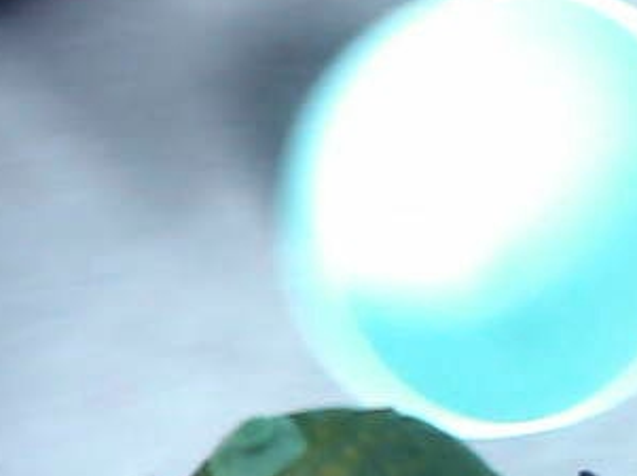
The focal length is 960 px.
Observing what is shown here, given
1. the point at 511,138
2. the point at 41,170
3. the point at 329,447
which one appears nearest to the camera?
the point at 329,447

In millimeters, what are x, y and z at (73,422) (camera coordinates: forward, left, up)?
(291, 73, -55)

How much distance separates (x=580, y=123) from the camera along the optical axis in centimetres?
30.2

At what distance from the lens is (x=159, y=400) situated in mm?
294

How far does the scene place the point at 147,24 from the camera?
28.2 centimetres

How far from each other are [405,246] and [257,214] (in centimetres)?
4.8

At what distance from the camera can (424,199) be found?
30.1 centimetres

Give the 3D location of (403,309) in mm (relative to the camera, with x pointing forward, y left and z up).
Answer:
(302, -27, -23)

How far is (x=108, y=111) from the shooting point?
28.3 centimetres

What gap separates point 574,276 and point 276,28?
118mm

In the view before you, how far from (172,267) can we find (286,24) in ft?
0.263

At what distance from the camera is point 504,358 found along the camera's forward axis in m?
0.291

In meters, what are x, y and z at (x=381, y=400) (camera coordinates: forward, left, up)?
(0.304, -0.020, -0.052)

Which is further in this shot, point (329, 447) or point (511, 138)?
point (511, 138)

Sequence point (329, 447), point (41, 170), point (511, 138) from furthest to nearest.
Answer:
1. point (511, 138)
2. point (41, 170)
3. point (329, 447)

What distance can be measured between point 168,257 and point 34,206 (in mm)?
40

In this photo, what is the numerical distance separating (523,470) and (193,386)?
0.117 metres

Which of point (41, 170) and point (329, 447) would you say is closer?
point (329, 447)

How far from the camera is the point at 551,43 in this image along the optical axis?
0.975 ft

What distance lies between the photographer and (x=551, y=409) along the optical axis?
0.894 ft

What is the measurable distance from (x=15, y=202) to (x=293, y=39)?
0.093 m

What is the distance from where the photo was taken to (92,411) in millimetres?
291

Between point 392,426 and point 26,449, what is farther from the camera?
point 26,449
